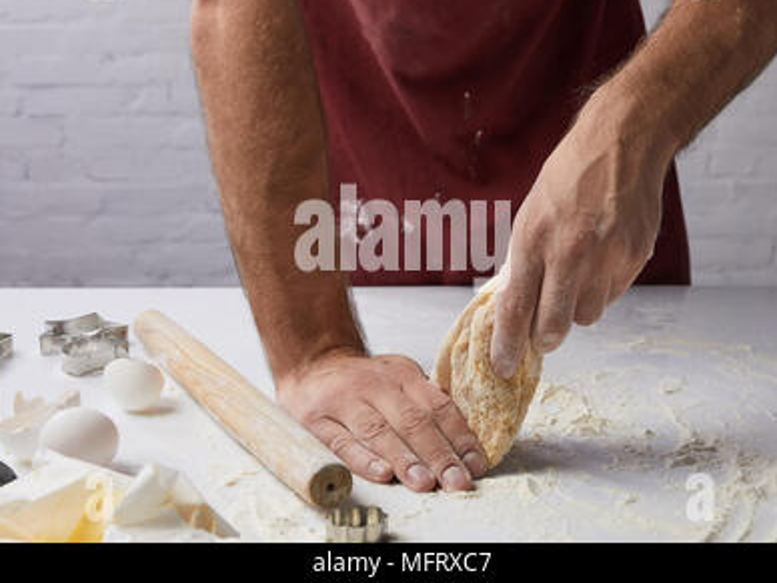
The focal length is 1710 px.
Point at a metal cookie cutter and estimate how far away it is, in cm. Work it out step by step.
Pixel: (85, 343)
Opposite edges: (41, 343), (127, 343)
Size in the image = 127 - 41 = 86 px
Real size ~ 8.1 cm
Depth = focal length * real size / size in the image = 1710 * 8.1 / 86 = 161.1 cm
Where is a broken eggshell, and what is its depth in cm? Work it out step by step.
Pixel: (31, 423)
Opposite edges: (5, 447), (75, 391)
Size in the image = sqrt((75 - 5)**2 + (447 - 391)**2) = 90 px
Real size ~ 7.3 cm
Depth = focal length * real size / size in the image = 1710 * 7.3 / 90 = 138.7 cm
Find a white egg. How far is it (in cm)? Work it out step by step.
Pixel: (81, 435)
Opposite edges: (43, 427), (117, 443)
Size in the image = sqrt((117 - 43)**2 + (443 - 427)**2) = 76 px
Real size ~ 6.0 cm
Depth = focal length * real size / size in the image = 1710 * 6.0 / 76 = 135.0 cm
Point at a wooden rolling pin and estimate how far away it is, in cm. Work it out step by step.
Pixel: (247, 413)
Opposite edges: (139, 317), (343, 499)
Size in the image = sqrt((343 - 139)**2 + (499 - 317)**2) = 273 px
Real size ~ 22.0 cm
Depth = focal length * real size / size in the image = 1710 * 22.0 / 273 = 137.8 cm
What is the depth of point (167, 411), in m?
1.49
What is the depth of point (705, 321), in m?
1.76
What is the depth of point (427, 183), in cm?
183.5
